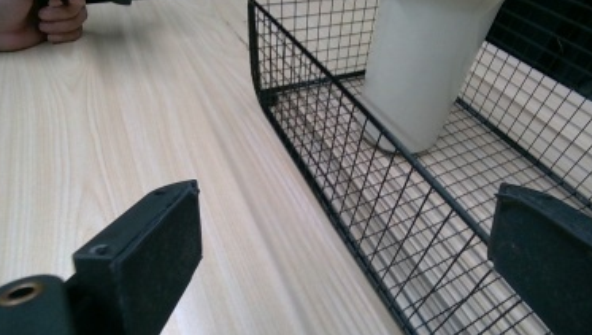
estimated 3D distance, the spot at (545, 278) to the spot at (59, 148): 336 mm.
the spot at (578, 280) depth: 63 mm.
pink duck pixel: Not in this picture.
